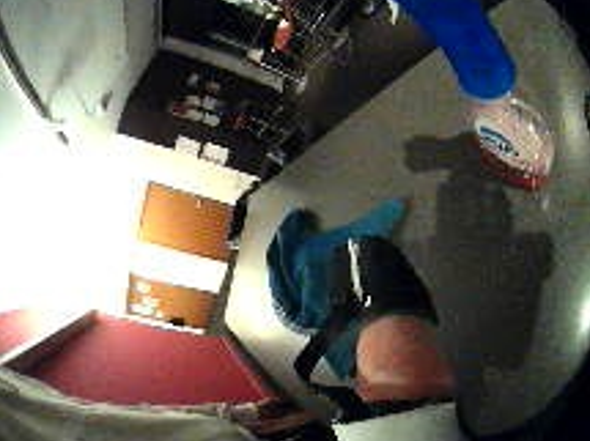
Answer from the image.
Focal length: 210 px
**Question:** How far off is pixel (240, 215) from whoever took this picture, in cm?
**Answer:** Approx. 190.5 cm

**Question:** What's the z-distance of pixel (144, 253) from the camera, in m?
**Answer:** Approx. 3.589 m

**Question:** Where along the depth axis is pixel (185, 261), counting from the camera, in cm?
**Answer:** Approx. 396.9 cm

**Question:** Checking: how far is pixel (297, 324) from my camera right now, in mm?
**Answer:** Approx. 400 mm

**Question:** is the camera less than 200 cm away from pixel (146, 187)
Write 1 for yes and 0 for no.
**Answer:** 0

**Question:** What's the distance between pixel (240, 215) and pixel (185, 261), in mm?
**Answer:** Approx. 2848 mm

